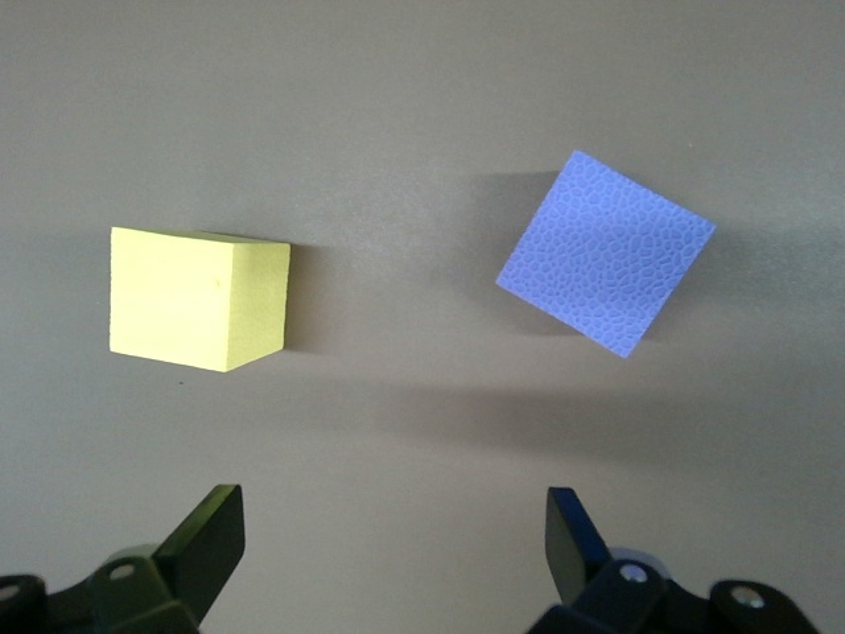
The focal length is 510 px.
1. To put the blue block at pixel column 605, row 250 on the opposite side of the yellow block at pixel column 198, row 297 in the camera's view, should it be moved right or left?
Left
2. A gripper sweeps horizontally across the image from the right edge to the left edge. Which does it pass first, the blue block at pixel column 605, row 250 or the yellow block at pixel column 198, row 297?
The blue block
